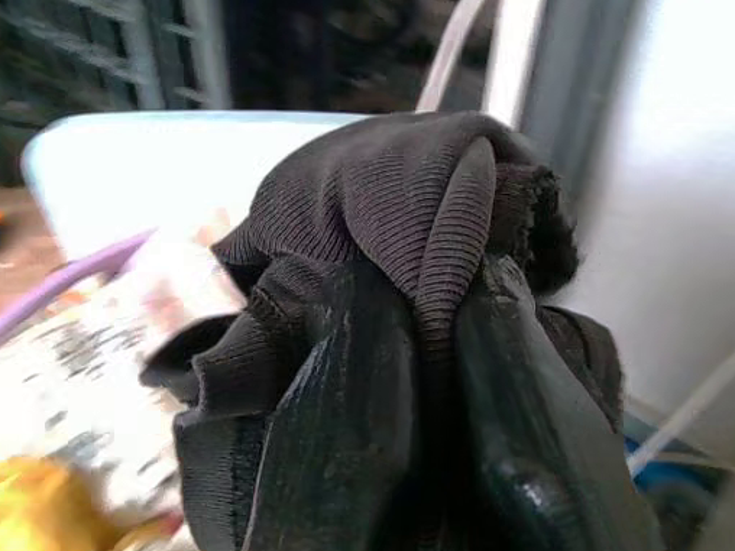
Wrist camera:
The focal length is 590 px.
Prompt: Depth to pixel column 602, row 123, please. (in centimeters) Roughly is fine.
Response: 69 centimeters

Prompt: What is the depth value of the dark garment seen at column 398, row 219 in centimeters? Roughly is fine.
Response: 9 centimeters

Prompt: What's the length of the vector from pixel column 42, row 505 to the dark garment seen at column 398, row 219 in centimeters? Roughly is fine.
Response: 21 centimeters

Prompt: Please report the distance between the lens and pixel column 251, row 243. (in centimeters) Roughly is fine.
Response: 12 centimeters

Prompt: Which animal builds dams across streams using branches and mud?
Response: The beaver builds dams from branches and mud.

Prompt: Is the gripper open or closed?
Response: It is mostly closed, with its fingers pinching together on something between them.

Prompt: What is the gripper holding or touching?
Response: It is holding a piece of dark, ribbed fabric.

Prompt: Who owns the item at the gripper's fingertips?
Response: The photo can't show who owns it, so I can't tell.

